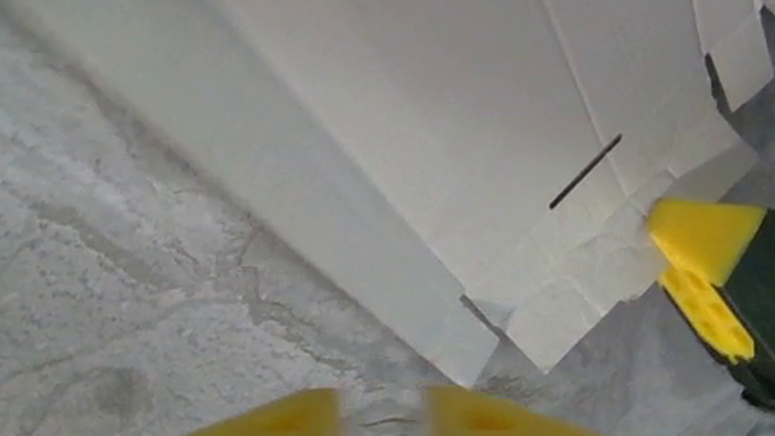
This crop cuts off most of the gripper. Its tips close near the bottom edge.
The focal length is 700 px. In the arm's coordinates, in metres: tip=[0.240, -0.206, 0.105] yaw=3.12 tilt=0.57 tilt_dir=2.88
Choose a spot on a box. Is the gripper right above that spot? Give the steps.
Box: at (325, 0)
Where the gripper would land: (162, 126)
Offset right in the image ≈ 0.044 m
Offset up in the image ≈ 0.022 m
Image right, in the arm's axes = (cos(yaw), sin(yaw)) = (cos(3.12), sin(3.12)) = (-1.000, 0.022)
Image up, in the arm's axes = (-sin(yaw), cos(yaw)) = (-0.022, -1.000)
Move = offset right · image right + offset up · image up = 0.044 · (-1.000, 0.022) + 0.022 · (-0.022, -1.000) = (-0.044, -0.021) m
Target = tip + move = (0.240, -0.206) + (-0.044, -0.021) = (0.196, -0.227) m
Distance to move = √((-0.044)² + (-0.021)²) = 0.049 m
Lined up (within 0.02 m)? 0.049 ≥ 0.02, so no
